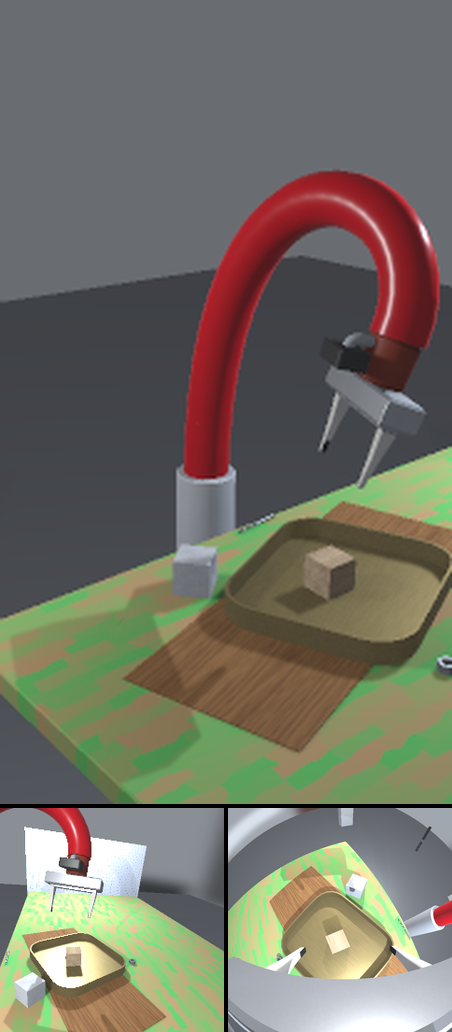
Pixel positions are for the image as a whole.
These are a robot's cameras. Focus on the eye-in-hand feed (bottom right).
1. wrist view, how much up or down to line the jaws with the nut? Report lengths in mm.
96 down
2. How far are the gripper fingertips from the cube located at (x=337, y=941)? Report lengths in mm.
106
3. Robot, how far forward along the gripper's axis is the nut from your fingertips? Report lengths in mm.
119
4. In which direction and by how much should the end effector translate sideways to align with the nut? Report lengths in mm.
210 left
